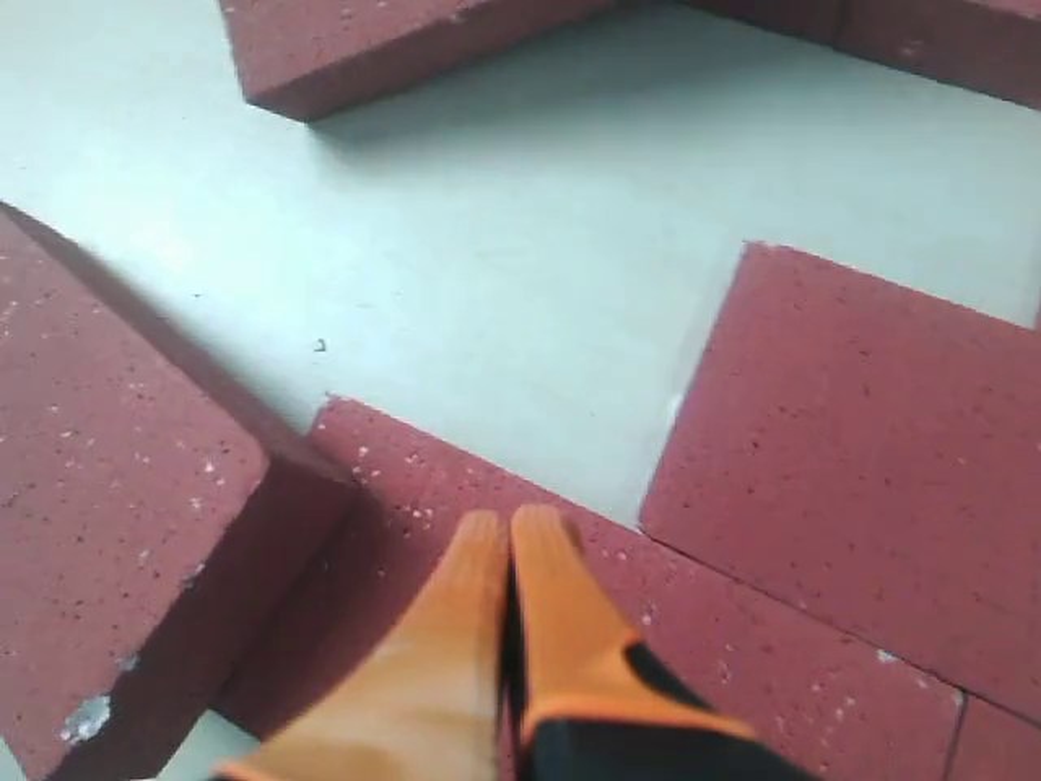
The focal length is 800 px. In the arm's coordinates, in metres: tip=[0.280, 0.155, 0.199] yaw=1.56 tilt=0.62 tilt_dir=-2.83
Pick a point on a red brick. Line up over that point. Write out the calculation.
Red brick: at (854, 715)
Where the gripper would land: (608, 554)
Error right in the image ~ 0.077 m
Error up in the image ~ -0.046 m
Image right, in the arm's axes = (cos(yaw), sin(yaw)) = (cos(1.56), sin(1.56)) = (0.011, 1.000)
Image up, in the arm's axes = (-sin(yaw), cos(yaw)) = (-1.000, 0.011)
Move = error right * image right + error up * image up = 0.077 * (0.011, 1.000) + (-0.046) * (-1.000, 0.011) = (0.047, 0.076) m
Target = tip + move = (0.280, 0.155) + (0.047, 0.076) = (0.327, 0.231) m
Length of the move = sqrt(0.047**2 + 0.076**2) = 0.089 m
Lined up before the move (within 0.02 m)? 0.089 >= 0.02, so no
